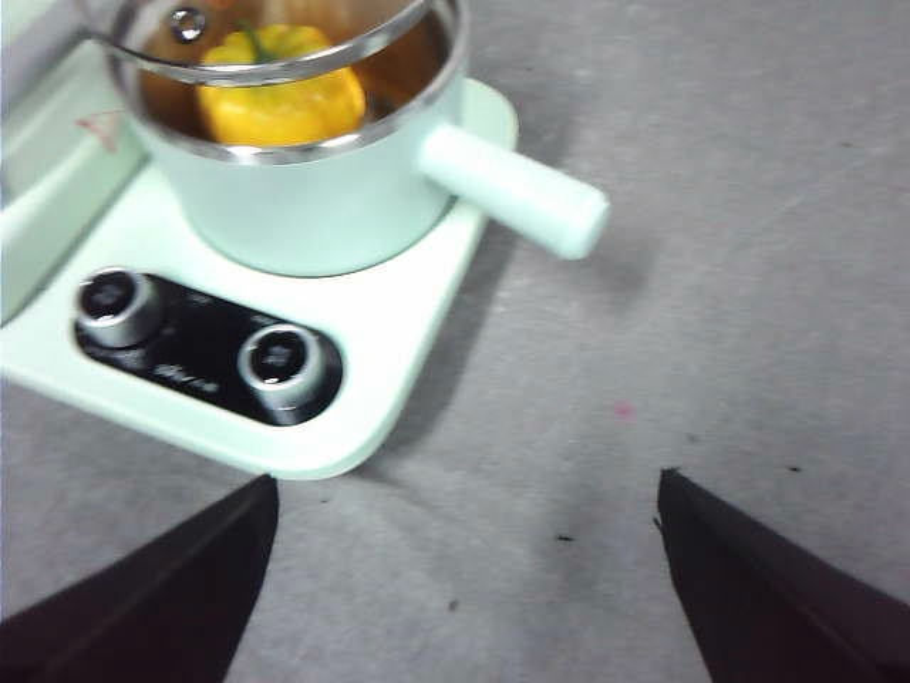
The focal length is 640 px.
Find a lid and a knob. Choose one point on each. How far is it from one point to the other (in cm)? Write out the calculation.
Lid: at (165, 36), depth ≈ 30.7 cm
Knob: at (118, 302), depth ≈ 28.8 cm
Gap in the image plane ≈ 12.9 cm
Depth gap = 30.7 - 28.8 = 1.9 cm
Total distance = √(gap in the image plane² + depth gap²) = √(12.9² + 1.9²) = 13.0 cm
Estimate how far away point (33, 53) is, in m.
0.290
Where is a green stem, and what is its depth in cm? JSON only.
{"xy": [242, 22], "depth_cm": 33.2}
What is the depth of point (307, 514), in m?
0.320
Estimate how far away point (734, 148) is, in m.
0.440
